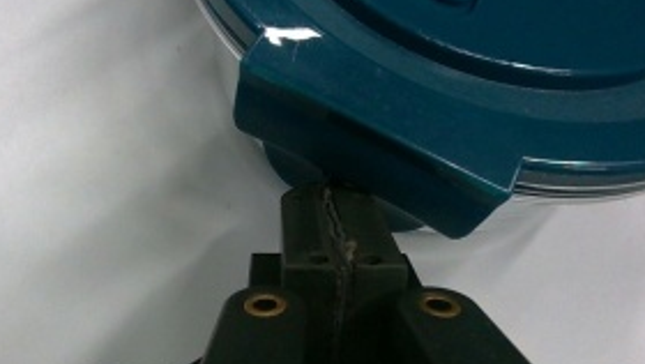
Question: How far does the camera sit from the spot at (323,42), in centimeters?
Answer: 9.1

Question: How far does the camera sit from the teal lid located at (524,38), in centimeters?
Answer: 9.8

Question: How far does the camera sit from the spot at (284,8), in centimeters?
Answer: 9.3

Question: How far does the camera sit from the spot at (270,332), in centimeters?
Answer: 6.5

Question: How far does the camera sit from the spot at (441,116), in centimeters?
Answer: 8.9

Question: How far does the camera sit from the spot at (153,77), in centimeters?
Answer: 16.2

